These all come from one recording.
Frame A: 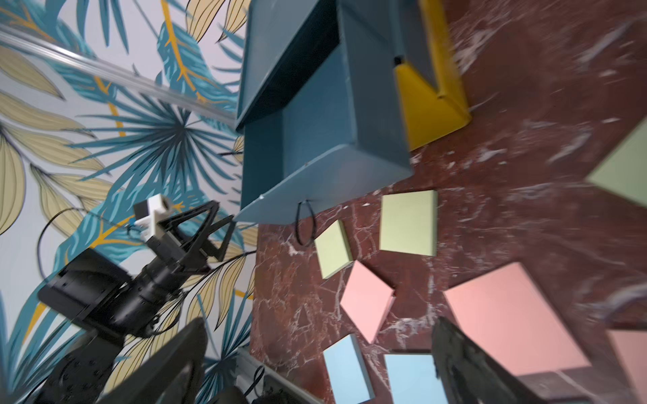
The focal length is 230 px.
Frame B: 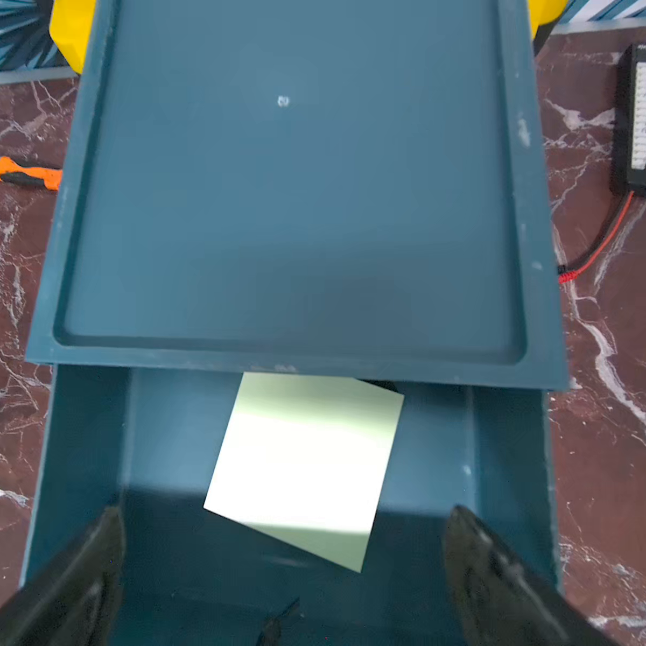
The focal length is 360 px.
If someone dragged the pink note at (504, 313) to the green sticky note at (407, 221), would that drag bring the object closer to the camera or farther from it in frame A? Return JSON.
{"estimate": "farther"}
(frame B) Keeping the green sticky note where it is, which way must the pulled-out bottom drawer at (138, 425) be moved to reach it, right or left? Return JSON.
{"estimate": "right"}
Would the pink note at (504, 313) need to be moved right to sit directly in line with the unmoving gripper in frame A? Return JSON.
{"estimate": false}
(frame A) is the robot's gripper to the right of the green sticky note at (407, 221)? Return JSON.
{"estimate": false}
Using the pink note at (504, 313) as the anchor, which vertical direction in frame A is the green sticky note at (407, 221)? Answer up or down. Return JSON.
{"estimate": "up"}
